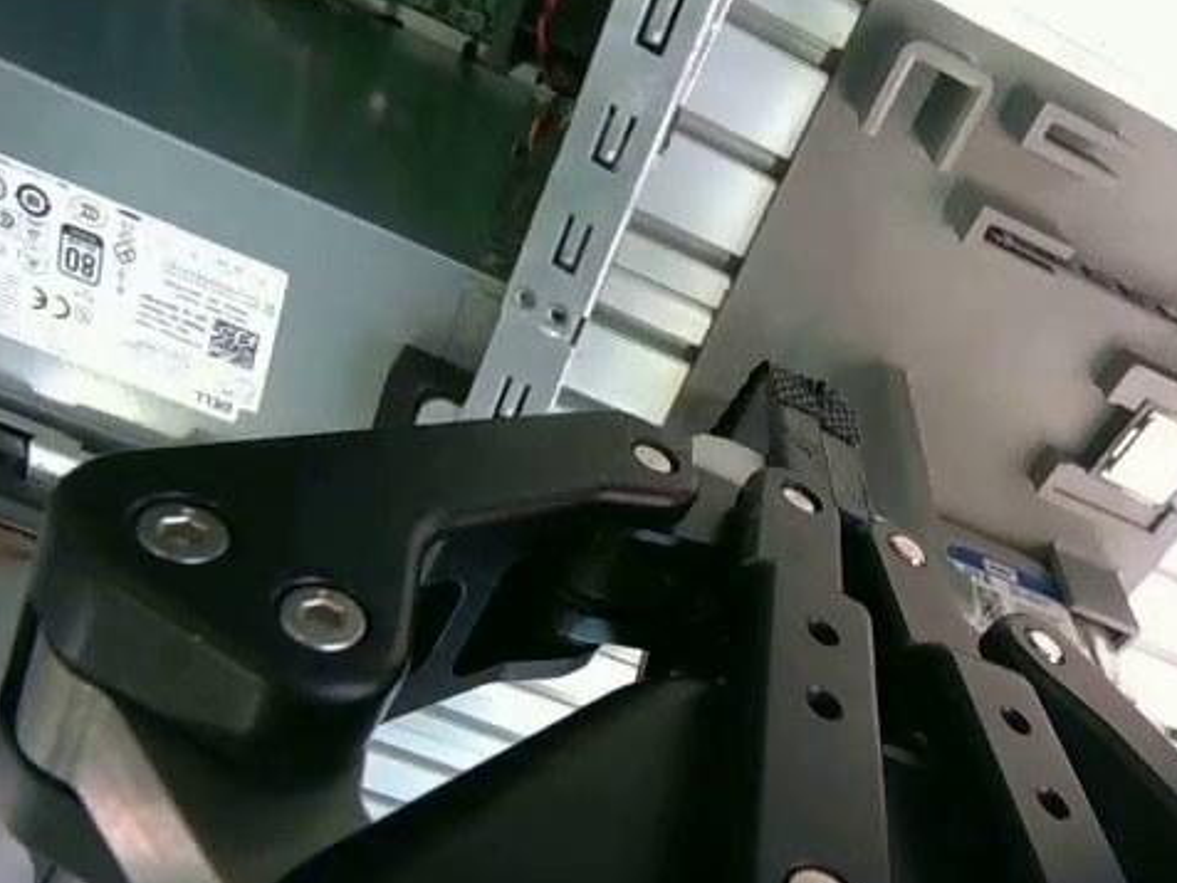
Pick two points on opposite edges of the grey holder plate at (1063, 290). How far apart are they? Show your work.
Real span ~ 16.7 cm
Opposite edges: (952, 520), (1146, 119)
Apparent span = sqrt((1146 - 952)**2 + (520 - 119)**2) = 445 px
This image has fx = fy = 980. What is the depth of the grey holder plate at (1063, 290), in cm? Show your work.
Distance = focal length * real span / apparent span = 980 * 16.7 / 445 = 36.8 cm
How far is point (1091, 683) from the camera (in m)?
0.117
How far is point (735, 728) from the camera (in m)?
0.082
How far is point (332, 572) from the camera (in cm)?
7.8
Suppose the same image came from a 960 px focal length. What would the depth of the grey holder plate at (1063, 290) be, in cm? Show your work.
Distance = focal length * real span / apparent span = 960 * 16.7 / 445 = 36.0 cm
